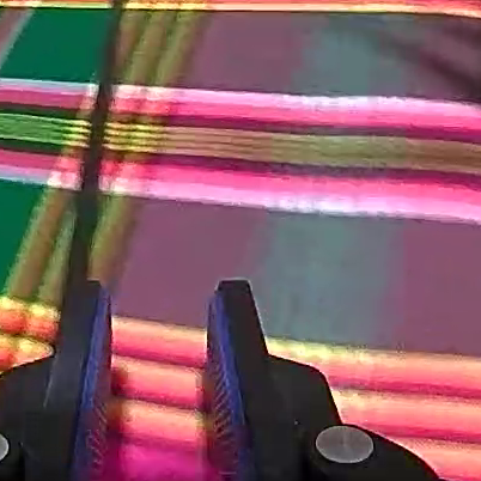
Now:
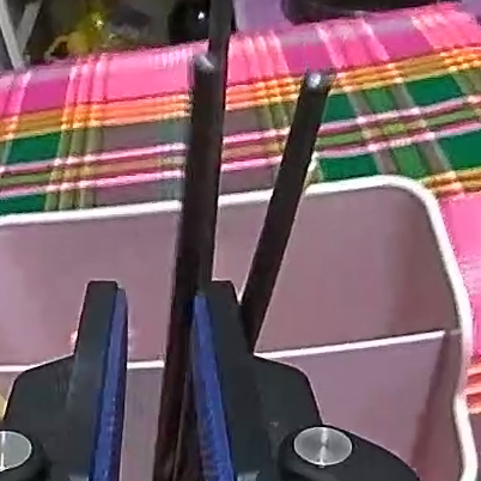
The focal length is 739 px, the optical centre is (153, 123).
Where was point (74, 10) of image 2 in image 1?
out of view
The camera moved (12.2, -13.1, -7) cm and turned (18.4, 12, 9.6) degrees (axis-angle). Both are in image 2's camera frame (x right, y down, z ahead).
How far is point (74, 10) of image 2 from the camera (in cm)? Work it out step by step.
Match in image 1: out of view, so can't triangulate
Estimated depth ≈ 163.5 cm
